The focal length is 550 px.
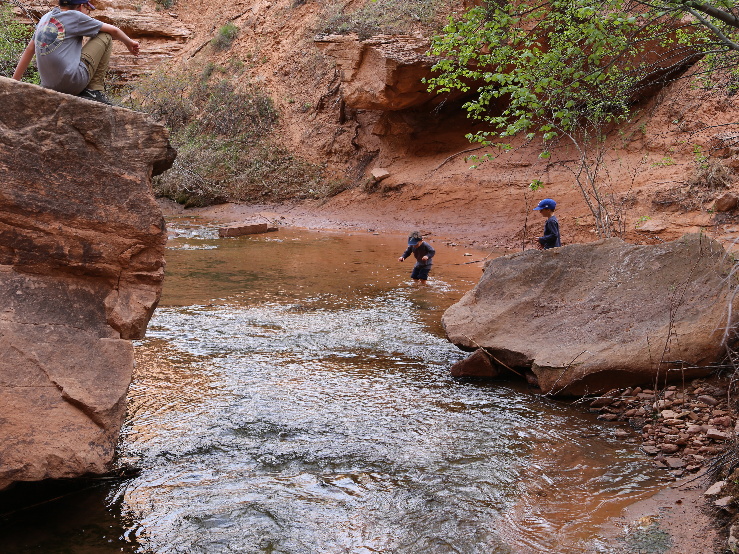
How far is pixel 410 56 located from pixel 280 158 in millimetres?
6683

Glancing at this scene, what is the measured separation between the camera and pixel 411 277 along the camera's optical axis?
932cm

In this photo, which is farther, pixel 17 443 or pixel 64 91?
pixel 64 91

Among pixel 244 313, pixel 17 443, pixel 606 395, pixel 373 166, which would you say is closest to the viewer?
pixel 17 443

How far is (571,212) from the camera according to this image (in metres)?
12.2

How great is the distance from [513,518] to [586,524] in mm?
382

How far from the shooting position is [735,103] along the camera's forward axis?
10858 millimetres

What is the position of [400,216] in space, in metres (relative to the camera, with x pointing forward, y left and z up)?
(15.57, -0.86, 1.70)

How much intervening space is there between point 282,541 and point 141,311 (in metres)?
1.66

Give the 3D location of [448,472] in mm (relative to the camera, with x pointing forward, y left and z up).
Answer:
(3586, -512, -1266)

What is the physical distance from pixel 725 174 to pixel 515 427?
8067 mm

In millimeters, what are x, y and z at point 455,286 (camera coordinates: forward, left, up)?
(9040, -1405, -155)

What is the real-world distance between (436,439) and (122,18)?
2581 centimetres

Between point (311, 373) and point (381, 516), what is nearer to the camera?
point (381, 516)

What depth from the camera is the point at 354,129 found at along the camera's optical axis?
1902cm

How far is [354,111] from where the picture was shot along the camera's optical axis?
63.1 ft

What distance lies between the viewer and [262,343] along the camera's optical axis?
593cm

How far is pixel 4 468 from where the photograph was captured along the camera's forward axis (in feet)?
8.99

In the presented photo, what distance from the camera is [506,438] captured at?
4076 millimetres

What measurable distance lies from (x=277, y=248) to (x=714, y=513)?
10.2m

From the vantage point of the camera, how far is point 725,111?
11.1 meters

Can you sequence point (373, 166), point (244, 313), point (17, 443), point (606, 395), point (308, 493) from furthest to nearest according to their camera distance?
1. point (373, 166)
2. point (244, 313)
3. point (606, 395)
4. point (308, 493)
5. point (17, 443)

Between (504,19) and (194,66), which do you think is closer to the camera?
(504,19)
